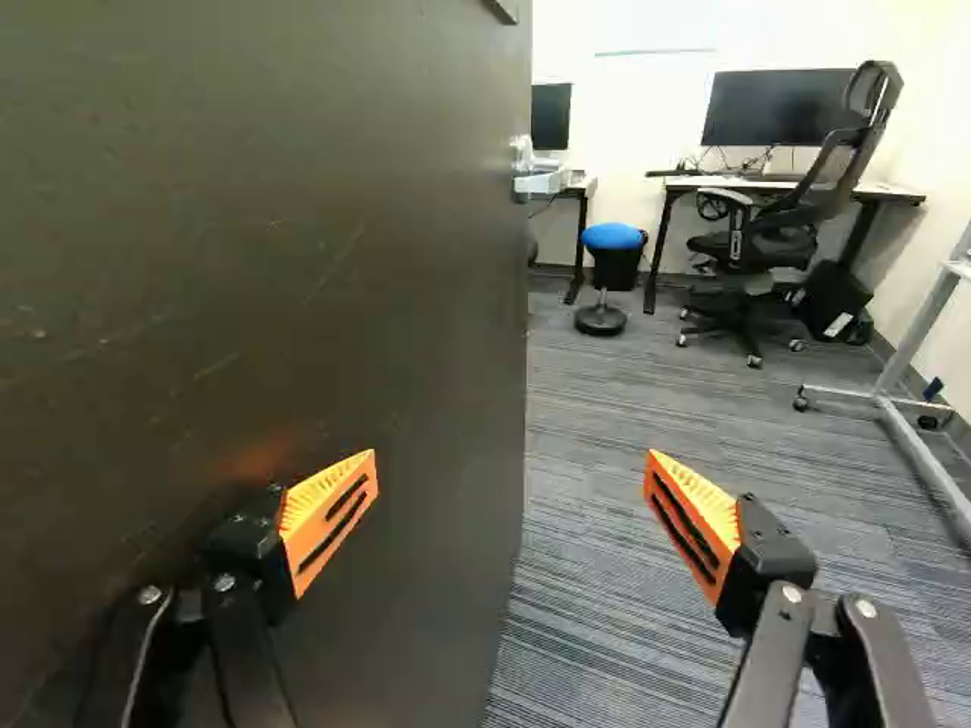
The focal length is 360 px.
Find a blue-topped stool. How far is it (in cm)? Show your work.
Location: (615, 243)
Edge pixels: (606, 336), (615, 224)
Size in the image = sqrt((615 - 606)^2 + (336 - 224)^2) = 112 px
Physical size ≈ 60.8 cm
Distance from the camera = focal length * physical size / size in the image = 360 * 60.8 / 112 = 195.4 cm
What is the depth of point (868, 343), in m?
1.985
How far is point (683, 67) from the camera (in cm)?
214.1
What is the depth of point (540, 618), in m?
0.930
